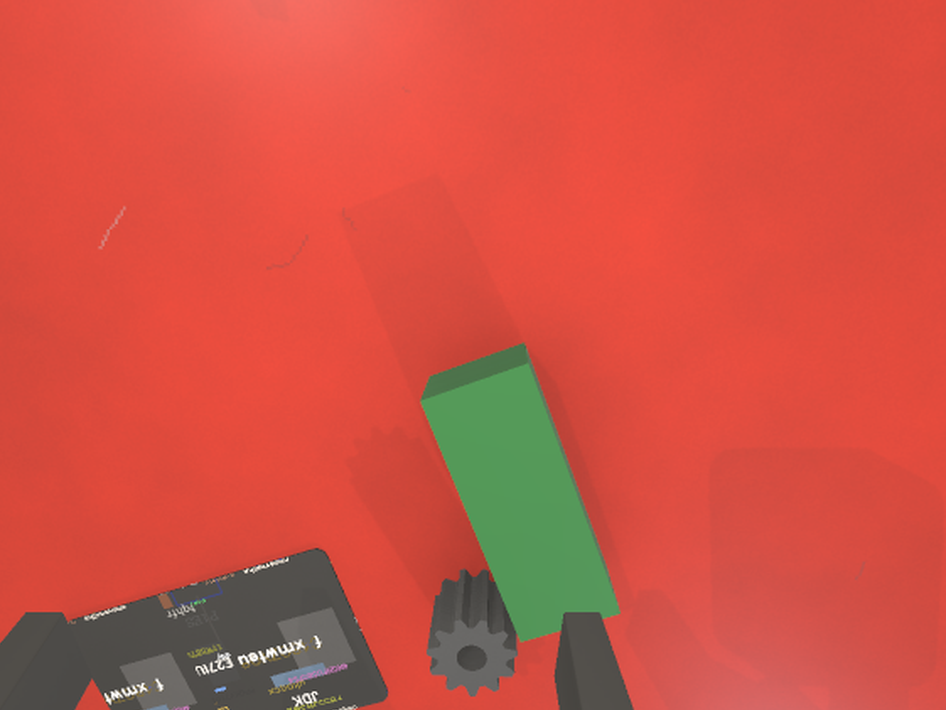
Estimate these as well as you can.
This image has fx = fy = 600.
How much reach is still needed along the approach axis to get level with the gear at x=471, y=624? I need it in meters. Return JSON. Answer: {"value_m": 0.032}
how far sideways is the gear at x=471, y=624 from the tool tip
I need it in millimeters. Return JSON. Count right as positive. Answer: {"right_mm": 27}
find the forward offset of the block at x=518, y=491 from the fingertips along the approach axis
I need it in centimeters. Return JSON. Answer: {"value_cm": 4.1}
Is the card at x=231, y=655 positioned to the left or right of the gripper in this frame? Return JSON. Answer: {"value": "left"}
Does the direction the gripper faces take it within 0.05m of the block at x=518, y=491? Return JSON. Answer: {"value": true}
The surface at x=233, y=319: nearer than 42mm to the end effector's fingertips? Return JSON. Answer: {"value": false}
